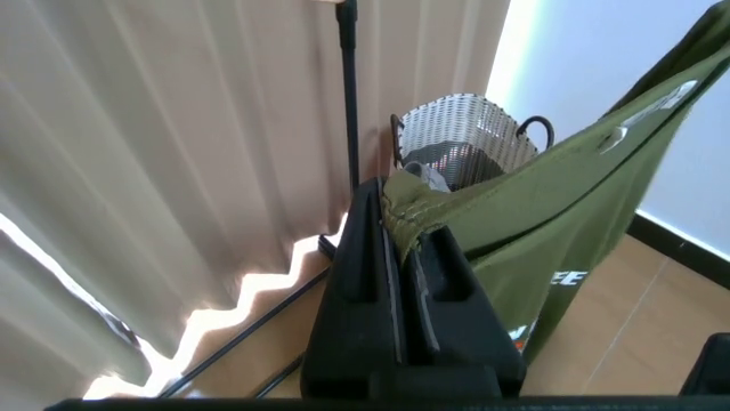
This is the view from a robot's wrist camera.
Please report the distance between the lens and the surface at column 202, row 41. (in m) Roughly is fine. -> Somewhere near 0.63 m.
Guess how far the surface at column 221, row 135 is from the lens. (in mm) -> It's 763 mm away.
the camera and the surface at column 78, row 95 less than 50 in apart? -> yep
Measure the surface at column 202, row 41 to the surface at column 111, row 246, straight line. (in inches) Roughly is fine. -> The distance is about 17 in.
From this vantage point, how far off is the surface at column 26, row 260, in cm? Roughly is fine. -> 62 cm or so.
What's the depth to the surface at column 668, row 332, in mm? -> About 1012 mm from the camera.
